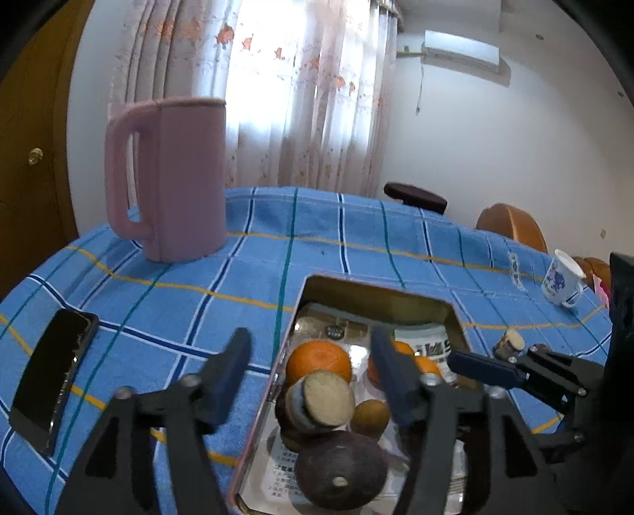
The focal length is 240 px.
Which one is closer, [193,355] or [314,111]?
[193,355]

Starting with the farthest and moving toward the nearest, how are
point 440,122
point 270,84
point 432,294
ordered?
point 440,122
point 270,84
point 432,294

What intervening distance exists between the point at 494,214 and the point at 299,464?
193.1 centimetres

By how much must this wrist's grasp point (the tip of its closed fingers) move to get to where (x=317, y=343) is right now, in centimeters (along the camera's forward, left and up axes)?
(3.5, -0.5, -1.6)

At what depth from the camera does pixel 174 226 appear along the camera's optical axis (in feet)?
0.872

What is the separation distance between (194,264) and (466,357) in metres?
0.306

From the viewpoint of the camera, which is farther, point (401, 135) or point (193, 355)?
point (401, 135)

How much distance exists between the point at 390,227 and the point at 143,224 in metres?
0.374

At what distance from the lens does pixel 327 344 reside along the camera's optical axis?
0.544ft

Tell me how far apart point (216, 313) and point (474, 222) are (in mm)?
2621

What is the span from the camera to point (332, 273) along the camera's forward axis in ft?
1.028

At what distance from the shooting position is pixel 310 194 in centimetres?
41.0

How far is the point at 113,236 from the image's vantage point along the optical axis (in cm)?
27.1

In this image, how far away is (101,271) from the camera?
0.226 meters

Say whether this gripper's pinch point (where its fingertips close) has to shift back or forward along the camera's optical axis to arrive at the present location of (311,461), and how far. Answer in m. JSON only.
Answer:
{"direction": "back", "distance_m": 0.039}

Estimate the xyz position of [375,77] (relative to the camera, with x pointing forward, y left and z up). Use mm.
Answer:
(1577, -581, 1712)

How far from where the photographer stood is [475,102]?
1.522 metres

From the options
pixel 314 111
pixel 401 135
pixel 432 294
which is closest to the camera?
pixel 432 294

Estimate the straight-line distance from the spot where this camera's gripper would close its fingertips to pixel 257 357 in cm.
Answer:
7.8

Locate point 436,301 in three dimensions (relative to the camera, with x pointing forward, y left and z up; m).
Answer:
(0.212, -0.123, -0.030)

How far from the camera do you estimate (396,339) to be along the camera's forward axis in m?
0.222

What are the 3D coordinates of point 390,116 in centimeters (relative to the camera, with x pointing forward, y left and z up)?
(207.7, -84.2, 162.7)

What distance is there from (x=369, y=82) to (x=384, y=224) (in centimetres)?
195.0

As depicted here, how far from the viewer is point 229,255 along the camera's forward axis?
1.035 feet

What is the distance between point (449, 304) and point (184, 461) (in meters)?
0.236

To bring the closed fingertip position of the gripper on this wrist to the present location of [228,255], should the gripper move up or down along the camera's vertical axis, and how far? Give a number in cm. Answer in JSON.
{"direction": "up", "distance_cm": 5.6}

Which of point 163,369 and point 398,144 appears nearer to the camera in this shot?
point 163,369
